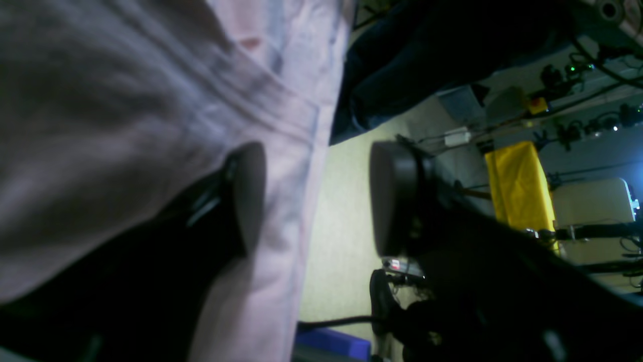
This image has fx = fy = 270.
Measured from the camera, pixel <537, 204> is 1756 millimetres away.
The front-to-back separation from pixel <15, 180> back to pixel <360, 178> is 1609 millimetres.
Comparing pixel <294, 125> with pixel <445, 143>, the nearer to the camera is pixel <294, 125>.
